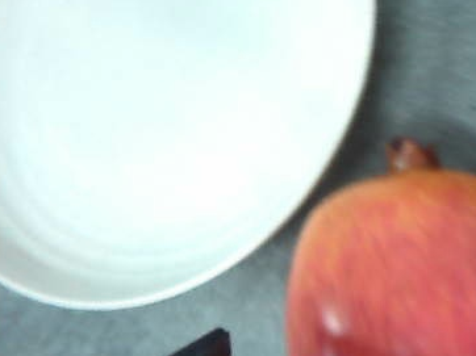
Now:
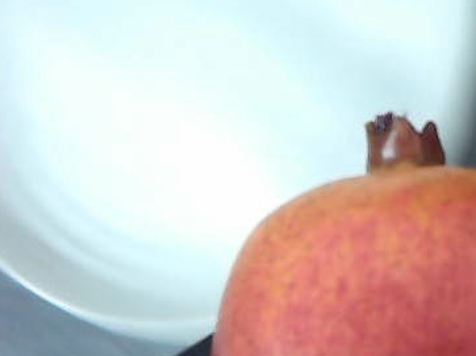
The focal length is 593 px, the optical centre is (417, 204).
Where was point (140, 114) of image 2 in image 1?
[98, 135]
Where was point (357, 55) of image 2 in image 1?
[274, 49]
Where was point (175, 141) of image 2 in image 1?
[128, 152]
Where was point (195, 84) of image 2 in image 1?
[142, 100]
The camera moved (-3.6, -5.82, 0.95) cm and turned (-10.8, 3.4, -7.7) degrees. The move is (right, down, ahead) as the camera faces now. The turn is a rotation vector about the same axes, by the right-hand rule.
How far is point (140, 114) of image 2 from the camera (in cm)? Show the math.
Same point in image 1: (98, 135)
Lens distortion: small
With the camera's turn undone = (98, 135) rotated by (10.8, -3.4, 7.7) degrees = (55, -36)
Shift in y = -36 - 114 = -150 px
Pixels from centre = -36 - 204 = -240 px
Depth = (focal length * move down - pixels from centre * move ahead) / shift = (593 * (-5.82) - (-240) * 0.95) / (-150) = (-3451.26 - (-228)) / (-150) = -3223.26 / (-150) = 21.5 cm
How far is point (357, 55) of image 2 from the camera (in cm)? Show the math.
Same point in image 1: (274, 49)
Lens distortion: small
With the camera's turn undone = (274, 49) rotated by (10.8, -3.4, 7.7) degrees = (256, -104)
Shift in y = -104 - 55 = -159 px
Pixels from centre = -104 - 204 = -308 px
Depth = (focal length * move down - pixels from centre * move ahead) / shift = (593 * (-5.82) - (-308) * 0.95) / (-159) = (-3451.26 - (-292.6)) / (-159) = -3158.66 / (-159) = 19.9 cm
